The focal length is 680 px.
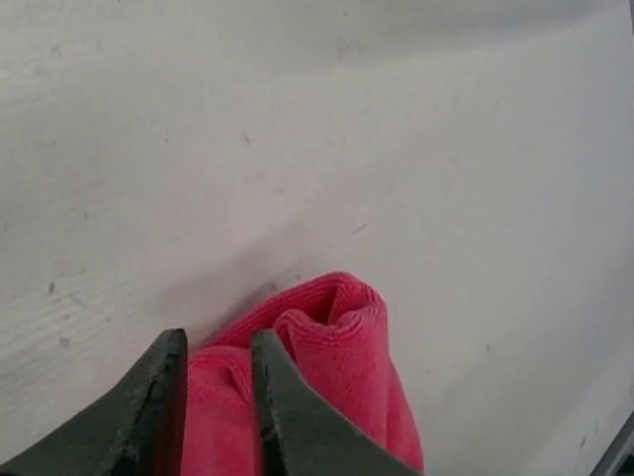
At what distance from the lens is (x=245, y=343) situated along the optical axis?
0.26 meters

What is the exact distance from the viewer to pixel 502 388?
17.35 inches

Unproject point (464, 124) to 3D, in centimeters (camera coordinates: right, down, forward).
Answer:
(8.5, -6.6, 40.2)

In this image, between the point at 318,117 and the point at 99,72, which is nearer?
the point at 99,72

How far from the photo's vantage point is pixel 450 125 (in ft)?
1.28

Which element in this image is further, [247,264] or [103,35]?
[247,264]

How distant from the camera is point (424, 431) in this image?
0.38 m

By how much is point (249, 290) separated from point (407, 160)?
4.96 inches

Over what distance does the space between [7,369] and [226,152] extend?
0.382 feet

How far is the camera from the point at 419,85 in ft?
1.20

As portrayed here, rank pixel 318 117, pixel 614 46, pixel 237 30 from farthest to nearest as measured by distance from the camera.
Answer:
pixel 614 46 > pixel 318 117 > pixel 237 30

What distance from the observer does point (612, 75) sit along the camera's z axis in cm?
56.4

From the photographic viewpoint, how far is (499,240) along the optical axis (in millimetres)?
434

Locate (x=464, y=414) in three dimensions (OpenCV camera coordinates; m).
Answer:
(0.086, 0.103, 0.407)

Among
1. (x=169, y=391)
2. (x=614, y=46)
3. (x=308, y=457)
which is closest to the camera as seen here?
(x=308, y=457)

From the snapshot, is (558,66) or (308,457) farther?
(558,66)

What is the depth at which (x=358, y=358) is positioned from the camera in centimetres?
25.6

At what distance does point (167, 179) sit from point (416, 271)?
0.17m

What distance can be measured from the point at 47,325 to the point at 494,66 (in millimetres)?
317

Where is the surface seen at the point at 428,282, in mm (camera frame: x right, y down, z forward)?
(60, 24, 377)

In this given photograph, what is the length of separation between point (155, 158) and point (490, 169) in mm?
243

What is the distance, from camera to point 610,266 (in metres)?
0.57
